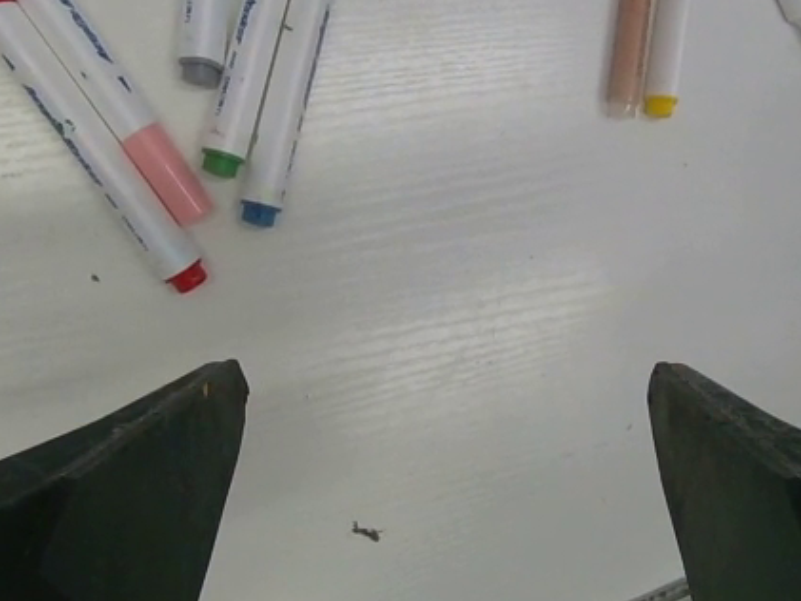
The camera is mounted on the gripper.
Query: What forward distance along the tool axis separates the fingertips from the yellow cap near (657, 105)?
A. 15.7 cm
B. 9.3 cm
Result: A
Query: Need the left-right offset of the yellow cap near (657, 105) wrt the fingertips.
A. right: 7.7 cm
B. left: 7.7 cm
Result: A
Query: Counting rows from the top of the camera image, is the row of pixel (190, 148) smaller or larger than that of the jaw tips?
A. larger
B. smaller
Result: B
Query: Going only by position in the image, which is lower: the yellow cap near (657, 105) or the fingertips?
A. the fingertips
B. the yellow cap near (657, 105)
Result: A
